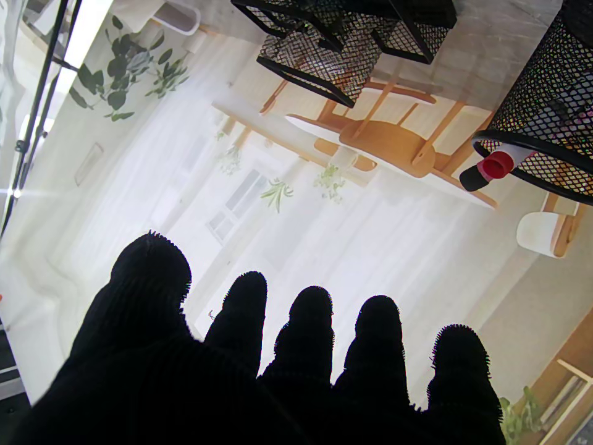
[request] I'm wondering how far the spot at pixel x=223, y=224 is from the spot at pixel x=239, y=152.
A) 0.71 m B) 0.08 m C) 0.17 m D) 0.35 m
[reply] C
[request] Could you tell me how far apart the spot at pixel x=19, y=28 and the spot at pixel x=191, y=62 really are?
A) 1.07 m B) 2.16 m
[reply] A
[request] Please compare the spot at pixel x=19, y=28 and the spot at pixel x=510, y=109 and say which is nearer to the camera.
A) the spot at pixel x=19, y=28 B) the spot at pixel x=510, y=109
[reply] B
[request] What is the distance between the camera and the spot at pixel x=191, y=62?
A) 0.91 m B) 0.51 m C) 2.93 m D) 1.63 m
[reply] A
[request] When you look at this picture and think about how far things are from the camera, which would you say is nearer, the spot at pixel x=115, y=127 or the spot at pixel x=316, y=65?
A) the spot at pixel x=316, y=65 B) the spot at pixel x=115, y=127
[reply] A
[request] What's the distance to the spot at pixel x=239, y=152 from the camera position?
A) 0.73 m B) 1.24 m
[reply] A
